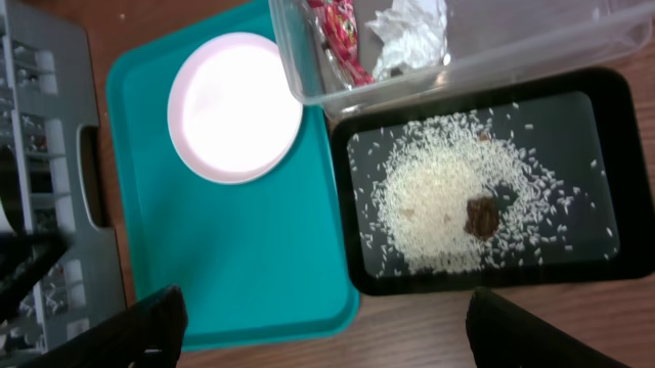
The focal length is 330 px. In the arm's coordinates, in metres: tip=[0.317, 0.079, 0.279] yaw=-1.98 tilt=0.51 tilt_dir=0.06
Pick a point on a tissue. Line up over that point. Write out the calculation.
Tissue: pixel (407, 26)
Spot straight below the gripper: (389, 220)
Offset right in the picture ≈ 0.022 m
Offset up in the picture ≈ 0.194 m
Picture right, in the arm's axes = (cos(yaw), sin(yaw)) = (cos(-1.98), sin(-1.98)) = (-0.398, -0.917)
Picture up, in the arm's axes = (-sin(yaw), cos(yaw)) = (0.917, -0.398)
Move = offset right × picture right + offset up × picture up = 0.022 × (-0.398, -0.917) + 0.194 × (0.917, -0.398) = (0.169, -0.097) m
New position = tip + move = (0.317, 0.079) + (0.169, -0.097) = (0.486, -0.018) m
Length of the move = √(0.169² + (-0.097)²) = 0.195 m
Already lined up (within 0.02 m)? 0.195 ≥ 0.02, so no
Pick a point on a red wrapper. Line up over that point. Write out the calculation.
Red wrapper: pixel (340, 30)
Spot straight below the gripper: (389, 220)
Offset right in the picture ≈ -0.053 m
Offset up in the picture ≈ 0.213 m
Picture right, in the arm's axes = (cos(yaw), sin(yaw)) = (cos(-1.98), sin(-1.98)) = (-0.398, -0.917)
Picture up, in the arm's axes = (-sin(yaw), cos(yaw)) = (0.917, -0.398)
Move = offset right × picture right + offset up × picture up = -0.053 × (-0.398, -0.917) + 0.213 × (0.917, -0.398) = (0.216, -0.036) m
New position = tip + move = (0.317, 0.079) + (0.216, -0.036) = (0.533, 0.043) m
Length of the move = √(0.216² + (-0.036)²) = 0.219 m
Already lined up (within 0.02 m)? 0.219 ≥ 0.02, so no
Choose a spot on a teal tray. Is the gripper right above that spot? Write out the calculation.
Teal tray: pixel (237, 241)
Spot straight below the gripper: (389, 220)
Offset right in the picture ≈ -0.189 m
Offset up in the picture ≈ -0.034 m
Picture right, in the arm's axes = (cos(yaw), sin(yaw)) = (cos(-1.98), sin(-1.98)) = (-0.398, -0.917)
Picture up, in the arm's axes = (-sin(yaw), cos(yaw)) = (0.917, -0.398)
Move = offset right × picture right + offset up × picture up = -0.189 × (-0.398, -0.917) + (-0.034) × (0.917, -0.398) = (0.044, 0.187) m
New position = tip + move = (0.317, 0.079) + (0.044, 0.187) = (0.361, 0.266) m
Length of the move = √(0.044² + 0.187²) = 0.192 m
Lined up (within 0.02 m)? 0.192 ≥ 0.02, so no
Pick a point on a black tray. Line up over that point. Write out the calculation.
Black tray: pixel (619, 193)
Spot straight below the gripper: (389, 220)
Offset right in the picture ≈ 0.212 m
Offset up in the picture ≈ 0.031 m
Picture right, in the arm's axes = (cos(yaw), sin(yaw)) = (cos(-1.98), sin(-1.98)) = (-0.398, -0.917)
Picture up, in the arm's axes = (-sin(yaw), cos(yaw)) = (0.917, -0.398)
Move = offset right × picture right + offset up × picture up = 0.212 × (-0.398, -0.917) + 0.031 × (0.917, -0.398) = (-0.056, -0.207) m
New position = tip + move = (0.317, 0.079) + (-0.056, -0.207) = (0.261, -0.128) m
Length of the move = √((-0.056)² + (-0.207)²) = 0.214 m
Already lined up (within 0.02 m)? 0.214 ≥ 0.02, so no
